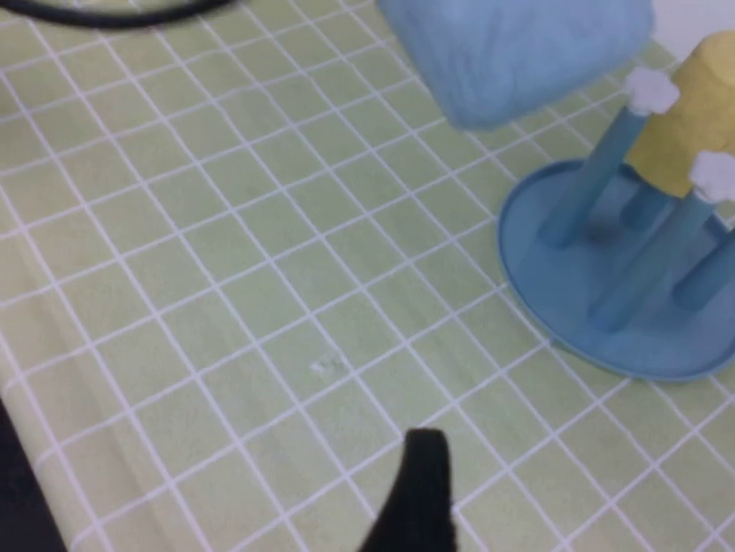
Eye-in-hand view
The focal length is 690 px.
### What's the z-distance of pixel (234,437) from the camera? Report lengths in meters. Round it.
0.39 m

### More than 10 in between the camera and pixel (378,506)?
yes

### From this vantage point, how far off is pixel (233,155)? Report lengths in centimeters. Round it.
50 cm

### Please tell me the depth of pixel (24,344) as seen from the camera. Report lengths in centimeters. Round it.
40 cm

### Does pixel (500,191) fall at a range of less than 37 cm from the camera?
no

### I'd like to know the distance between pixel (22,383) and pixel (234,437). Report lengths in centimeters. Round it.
12 cm

